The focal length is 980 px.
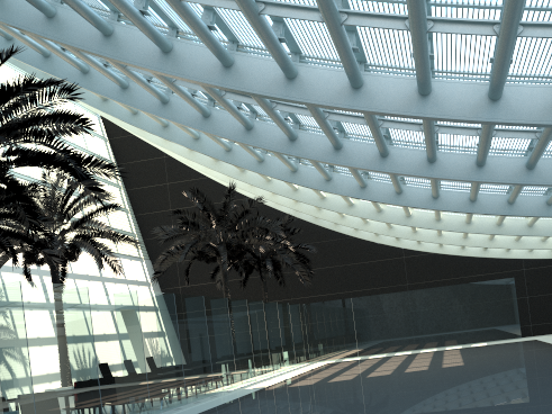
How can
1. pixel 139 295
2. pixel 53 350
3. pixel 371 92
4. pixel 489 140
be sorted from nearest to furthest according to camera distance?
pixel 371 92 → pixel 53 350 → pixel 489 140 → pixel 139 295

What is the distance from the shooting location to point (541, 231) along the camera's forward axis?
31.3m

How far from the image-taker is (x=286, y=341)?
3786 centimetres

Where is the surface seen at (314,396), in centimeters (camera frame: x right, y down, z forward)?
(83, 410, 2090)

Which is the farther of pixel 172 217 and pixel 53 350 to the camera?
pixel 172 217

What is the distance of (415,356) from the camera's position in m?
37.7

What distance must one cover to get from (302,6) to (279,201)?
27780 millimetres

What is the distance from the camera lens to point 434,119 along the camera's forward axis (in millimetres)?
14111

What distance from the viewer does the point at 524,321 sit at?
1705 inches

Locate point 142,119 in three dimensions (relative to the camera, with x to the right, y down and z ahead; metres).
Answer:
(-3.71, -2.37, 27.56)

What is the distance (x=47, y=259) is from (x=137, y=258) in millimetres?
17249

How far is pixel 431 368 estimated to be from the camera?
2693 centimetres

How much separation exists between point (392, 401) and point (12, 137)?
313 inches

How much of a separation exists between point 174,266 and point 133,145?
6.11m

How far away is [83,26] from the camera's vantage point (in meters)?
15.0

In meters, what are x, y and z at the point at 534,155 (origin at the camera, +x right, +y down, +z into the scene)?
(4.68, -0.89, 18.13)

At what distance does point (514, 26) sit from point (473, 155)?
31.4ft

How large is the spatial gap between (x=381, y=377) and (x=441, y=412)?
11328 mm

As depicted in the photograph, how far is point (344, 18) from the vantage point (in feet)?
37.1

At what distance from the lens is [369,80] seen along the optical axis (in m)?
14.2

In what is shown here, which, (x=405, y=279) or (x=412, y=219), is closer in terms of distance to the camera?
(x=412, y=219)

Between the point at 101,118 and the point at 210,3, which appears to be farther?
the point at 101,118

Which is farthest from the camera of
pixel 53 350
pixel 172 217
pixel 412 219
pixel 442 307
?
pixel 172 217
